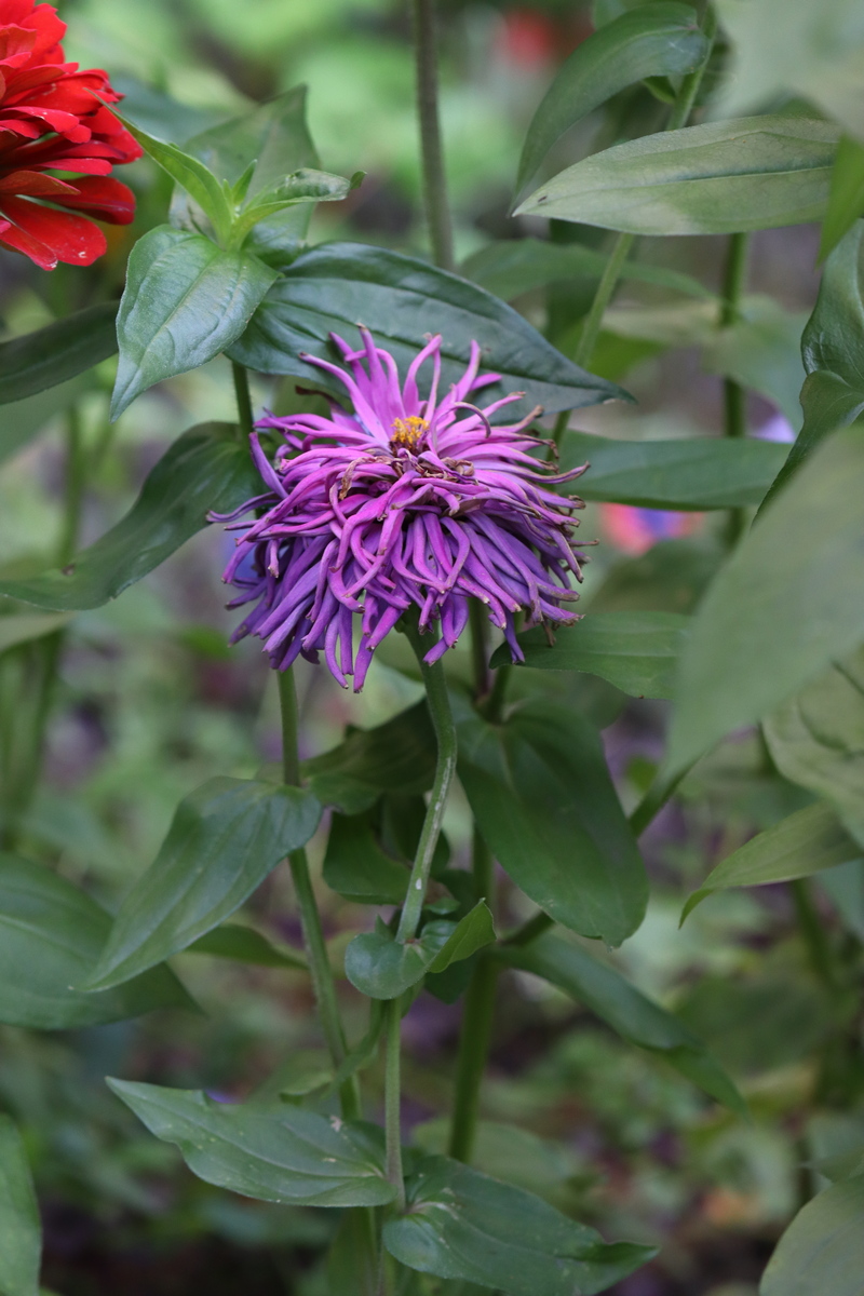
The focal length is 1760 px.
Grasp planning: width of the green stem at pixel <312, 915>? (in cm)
0.5 cm
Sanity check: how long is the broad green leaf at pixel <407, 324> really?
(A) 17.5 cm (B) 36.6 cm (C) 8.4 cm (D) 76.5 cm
C
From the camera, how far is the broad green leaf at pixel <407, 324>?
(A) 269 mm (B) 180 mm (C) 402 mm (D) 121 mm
C
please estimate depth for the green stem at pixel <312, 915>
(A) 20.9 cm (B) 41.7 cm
B
